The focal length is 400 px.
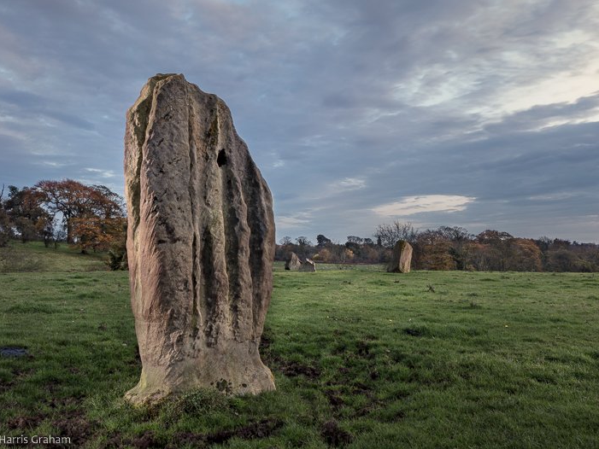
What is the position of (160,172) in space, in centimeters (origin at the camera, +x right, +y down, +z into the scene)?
(-285, -106, 826)

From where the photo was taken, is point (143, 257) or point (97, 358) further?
point (97, 358)

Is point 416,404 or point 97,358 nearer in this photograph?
point 416,404

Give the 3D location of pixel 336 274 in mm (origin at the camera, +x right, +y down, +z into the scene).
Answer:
(3451, 4679, 38162)

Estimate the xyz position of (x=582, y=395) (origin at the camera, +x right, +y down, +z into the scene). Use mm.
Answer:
(5667, 3428, 8188)

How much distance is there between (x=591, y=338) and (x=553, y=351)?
105 inches

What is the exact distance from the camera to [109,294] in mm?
20404

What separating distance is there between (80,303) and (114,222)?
4846 cm

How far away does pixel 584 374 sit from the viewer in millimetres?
9431

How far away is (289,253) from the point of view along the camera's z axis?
51863 mm

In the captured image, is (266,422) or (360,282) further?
(360,282)

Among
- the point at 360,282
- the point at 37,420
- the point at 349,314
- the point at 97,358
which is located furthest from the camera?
the point at 360,282

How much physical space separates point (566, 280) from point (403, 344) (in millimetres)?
24333

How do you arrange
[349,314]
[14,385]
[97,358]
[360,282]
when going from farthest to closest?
[360,282] > [349,314] > [97,358] > [14,385]

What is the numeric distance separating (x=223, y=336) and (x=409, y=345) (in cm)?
599

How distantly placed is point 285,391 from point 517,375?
17.6ft

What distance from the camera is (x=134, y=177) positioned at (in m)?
8.96

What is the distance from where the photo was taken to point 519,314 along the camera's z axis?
16.4 metres

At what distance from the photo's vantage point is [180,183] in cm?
851

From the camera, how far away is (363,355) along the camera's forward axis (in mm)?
11449

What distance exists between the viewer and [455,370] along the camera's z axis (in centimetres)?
983

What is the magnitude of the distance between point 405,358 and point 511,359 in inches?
105

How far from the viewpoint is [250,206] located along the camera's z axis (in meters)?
10.3
